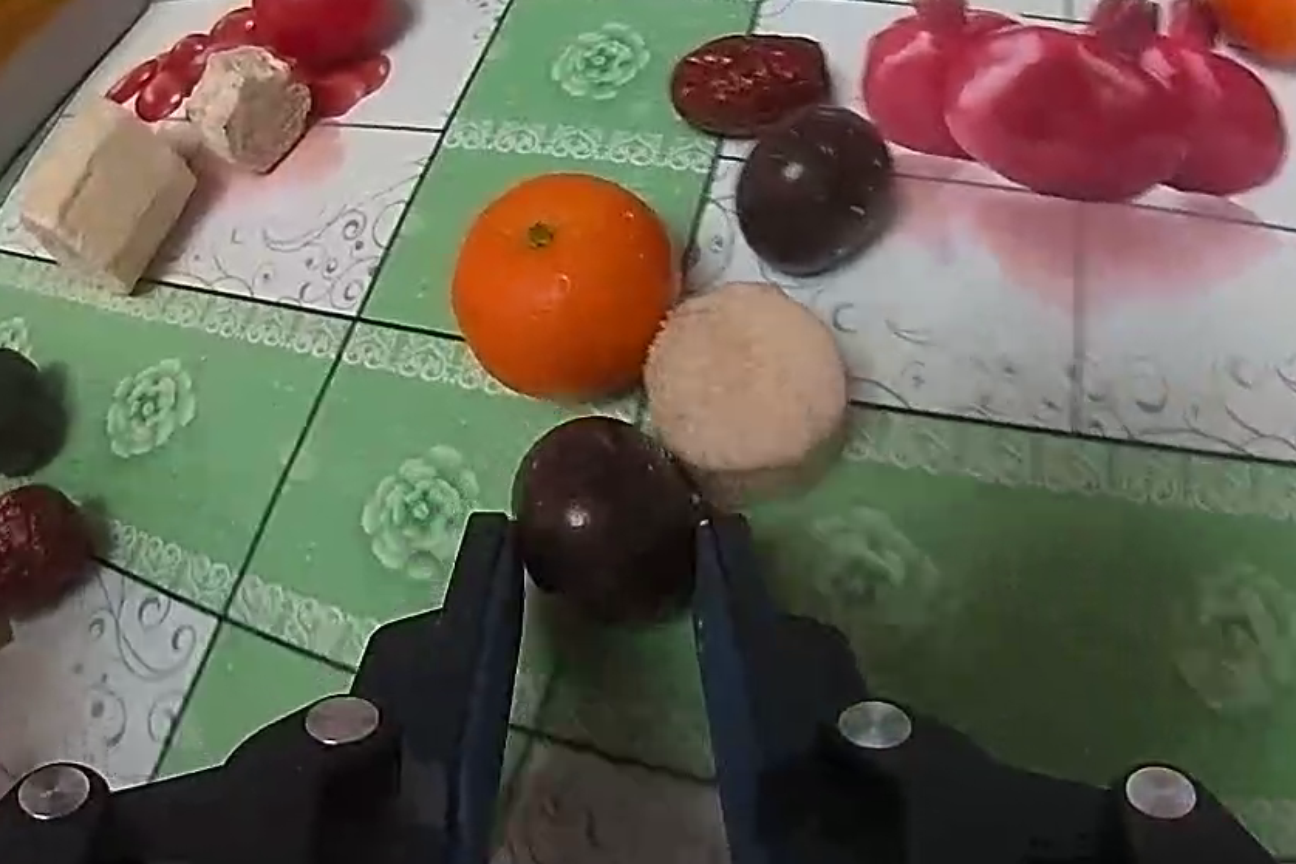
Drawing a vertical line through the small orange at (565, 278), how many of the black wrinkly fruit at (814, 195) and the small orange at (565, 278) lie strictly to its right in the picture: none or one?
One

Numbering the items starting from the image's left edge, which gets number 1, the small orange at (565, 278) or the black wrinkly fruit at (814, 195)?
The small orange

